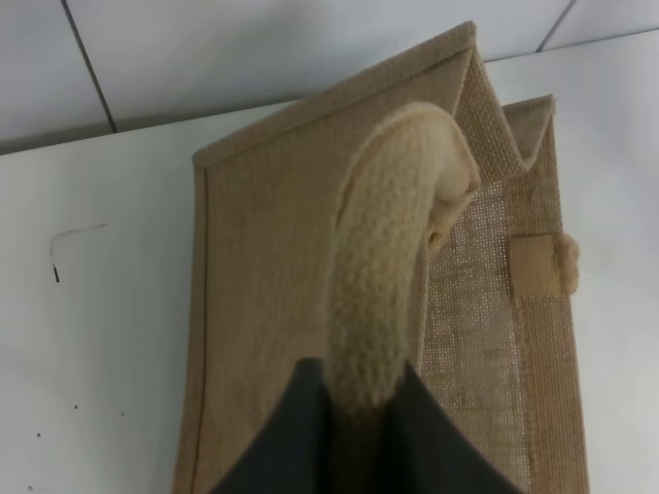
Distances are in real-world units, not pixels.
Please estimate how far point [98, 430] lies from point [389, 24]. 286 mm
What's the depth to point [98, 430]? 359 mm
Camera-wise, point [63, 192] or point [307, 416], which is closer? point [307, 416]
Tell me the distance between the camera and point [149, 128]. 399 mm
Could you estimate how far point [389, 24] is from the camera? 361 mm
Let me know the depth of point [439, 436]. 91 mm
